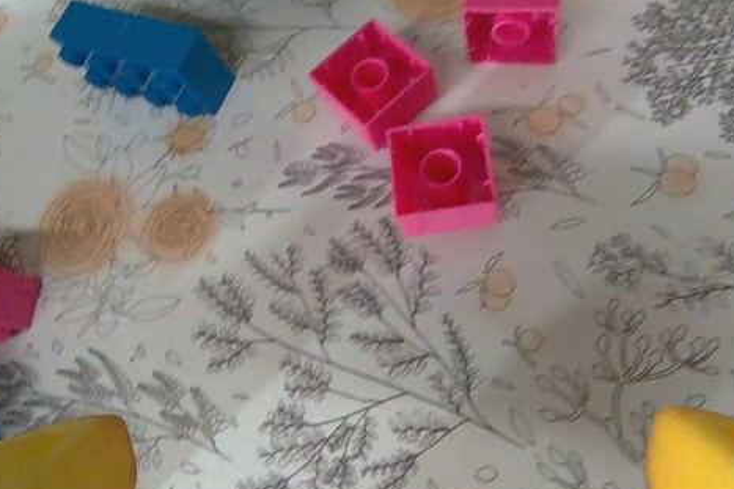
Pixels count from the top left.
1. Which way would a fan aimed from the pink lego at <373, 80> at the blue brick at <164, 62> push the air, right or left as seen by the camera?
Left
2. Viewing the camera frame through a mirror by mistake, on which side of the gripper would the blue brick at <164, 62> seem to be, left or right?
Right
